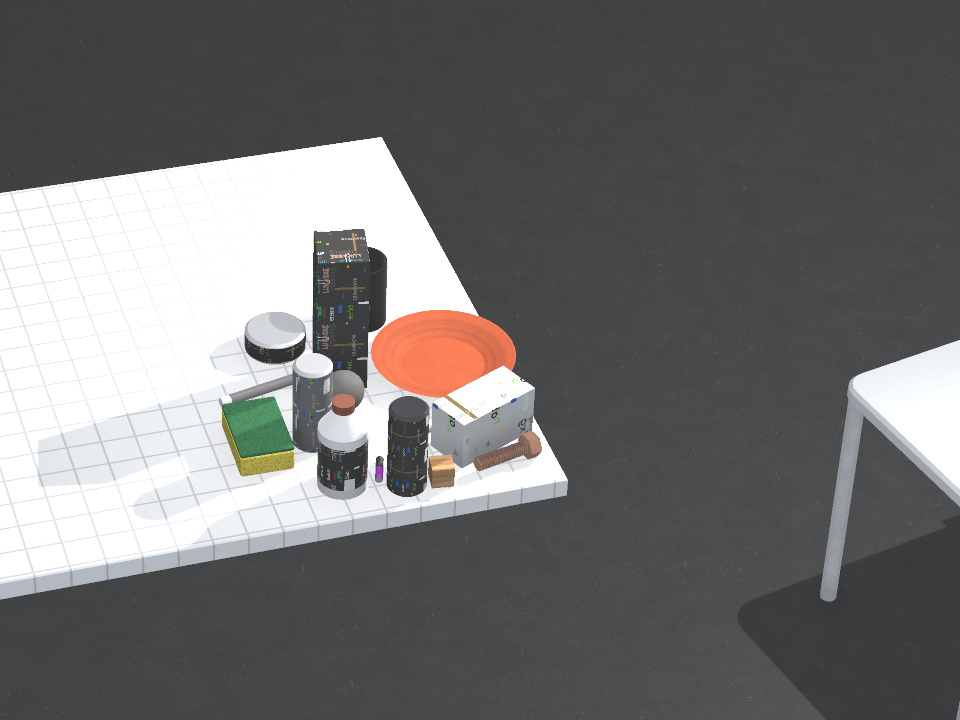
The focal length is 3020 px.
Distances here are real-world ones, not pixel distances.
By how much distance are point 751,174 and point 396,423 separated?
96.77 inches

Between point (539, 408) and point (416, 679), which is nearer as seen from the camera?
point (416, 679)

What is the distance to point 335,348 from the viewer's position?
13.469 feet

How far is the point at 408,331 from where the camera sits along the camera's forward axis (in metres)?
4.24

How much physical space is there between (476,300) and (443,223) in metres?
0.26

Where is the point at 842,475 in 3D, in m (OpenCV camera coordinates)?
(0.601, 0.192, 5.019)

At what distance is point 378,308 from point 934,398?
1106 millimetres

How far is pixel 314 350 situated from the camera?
415.6cm

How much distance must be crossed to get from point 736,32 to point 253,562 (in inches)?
80.50

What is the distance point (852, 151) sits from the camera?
6.30m

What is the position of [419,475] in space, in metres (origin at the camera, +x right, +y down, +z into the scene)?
(-0.079, 0.151, 3.954)

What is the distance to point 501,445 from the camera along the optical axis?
4061mm

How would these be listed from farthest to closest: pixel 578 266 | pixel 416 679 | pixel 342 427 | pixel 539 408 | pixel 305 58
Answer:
pixel 305 58 > pixel 578 266 > pixel 539 408 > pixel 416 679 > pixel 342 427

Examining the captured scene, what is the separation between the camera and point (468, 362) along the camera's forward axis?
4203 mm

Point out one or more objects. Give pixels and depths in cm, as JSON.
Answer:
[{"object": "marker", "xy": [257, 390], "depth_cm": 412.0}, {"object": "can", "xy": [275, 337], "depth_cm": 417.9}]

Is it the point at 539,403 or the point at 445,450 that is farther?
the point at 539,403

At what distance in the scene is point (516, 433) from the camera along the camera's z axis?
4.07m

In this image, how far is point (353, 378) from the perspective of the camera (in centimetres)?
408.4
